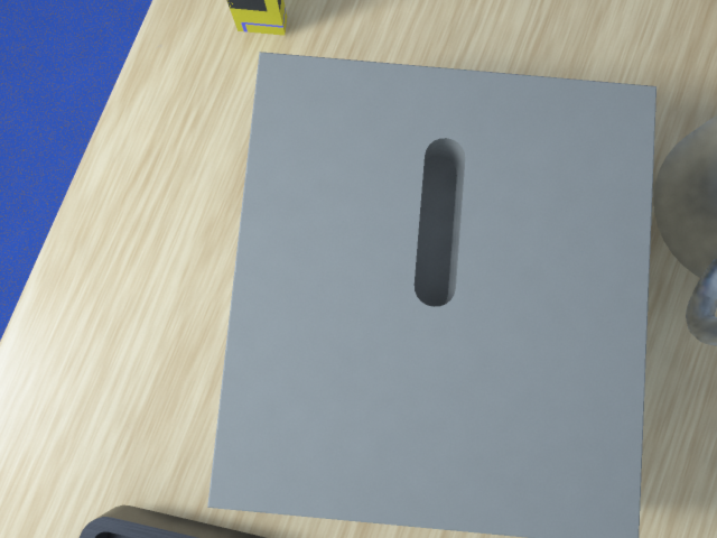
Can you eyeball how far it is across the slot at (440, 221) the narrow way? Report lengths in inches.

0.5

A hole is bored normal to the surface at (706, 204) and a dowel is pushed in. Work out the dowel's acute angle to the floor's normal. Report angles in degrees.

90

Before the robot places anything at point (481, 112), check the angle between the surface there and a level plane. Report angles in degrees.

0

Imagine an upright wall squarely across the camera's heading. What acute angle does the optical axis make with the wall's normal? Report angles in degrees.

83

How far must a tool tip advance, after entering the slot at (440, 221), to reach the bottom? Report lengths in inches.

0.8

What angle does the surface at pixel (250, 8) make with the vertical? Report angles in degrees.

0

